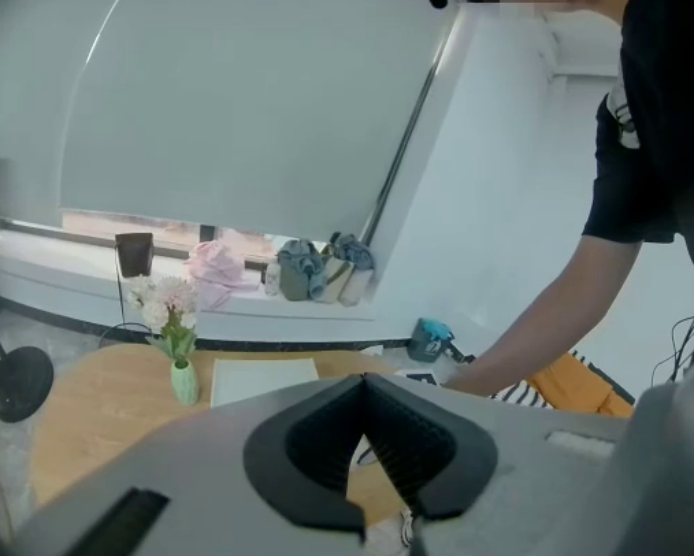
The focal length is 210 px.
front-most of point (383, 174), point (486, 303) ... point (383, 174)
distance between point (374, 195) and point (511, 256) (centimetres) ... 129.6
sensor-to-point (511, 256) distance (centimetres) ... 145.0
d(point (383, 174), point (375, 159)) (centimetres) ... 11.1
point-to-point distance point (262, 340)–point (486, 303) (centimetres) ... 180.9
depth of point (374, 195) (centimetres) ... 125.1
